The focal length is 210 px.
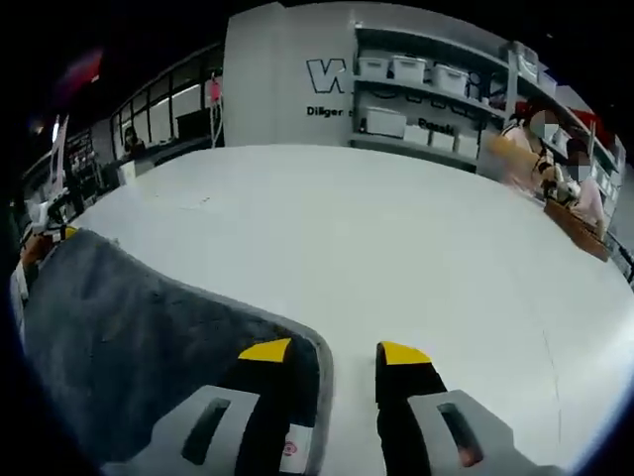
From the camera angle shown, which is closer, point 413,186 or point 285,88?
point 413,186

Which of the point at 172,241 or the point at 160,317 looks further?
the point at 172,241

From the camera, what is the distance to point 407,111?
1871mm

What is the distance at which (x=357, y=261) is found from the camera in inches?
8.08

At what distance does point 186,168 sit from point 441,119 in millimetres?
2468

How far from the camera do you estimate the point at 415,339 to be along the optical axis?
133 millimetres

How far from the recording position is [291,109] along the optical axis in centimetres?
211.9

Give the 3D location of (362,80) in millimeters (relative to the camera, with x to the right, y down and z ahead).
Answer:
(299, -1474, 1411)

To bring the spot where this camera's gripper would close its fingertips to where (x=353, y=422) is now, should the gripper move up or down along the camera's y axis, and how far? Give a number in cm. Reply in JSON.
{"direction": "down", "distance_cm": 4.3}

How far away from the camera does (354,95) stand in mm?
1880

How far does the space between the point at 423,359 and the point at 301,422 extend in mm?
72

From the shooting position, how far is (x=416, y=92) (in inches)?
67.21

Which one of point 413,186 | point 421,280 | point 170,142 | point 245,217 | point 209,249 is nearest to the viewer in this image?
point 421,280

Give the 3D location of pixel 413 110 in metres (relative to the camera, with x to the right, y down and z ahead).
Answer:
(0.955, -1.530, 1.845)

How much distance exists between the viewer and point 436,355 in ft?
0.397

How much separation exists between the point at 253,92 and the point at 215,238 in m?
2.715

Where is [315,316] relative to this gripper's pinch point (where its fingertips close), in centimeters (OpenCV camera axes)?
(-2.1, -0.4, 2.2)

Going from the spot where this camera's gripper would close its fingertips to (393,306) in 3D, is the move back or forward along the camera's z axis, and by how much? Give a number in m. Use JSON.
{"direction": "forward", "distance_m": 0.031}

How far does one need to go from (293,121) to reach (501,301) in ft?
8.733

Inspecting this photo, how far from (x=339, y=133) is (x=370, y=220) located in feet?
7.652

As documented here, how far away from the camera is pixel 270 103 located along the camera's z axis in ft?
6.805

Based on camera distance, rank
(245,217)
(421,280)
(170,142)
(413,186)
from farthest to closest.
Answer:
(170,142), (413,186), (245,217), (421,280)

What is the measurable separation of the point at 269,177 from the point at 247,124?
8.126 ft

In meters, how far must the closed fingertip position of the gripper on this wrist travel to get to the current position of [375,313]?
0.037

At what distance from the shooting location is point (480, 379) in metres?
0.098

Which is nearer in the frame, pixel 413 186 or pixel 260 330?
pixel 260 330

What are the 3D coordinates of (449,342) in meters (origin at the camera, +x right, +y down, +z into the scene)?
(0.092, 0.073, 0.129)
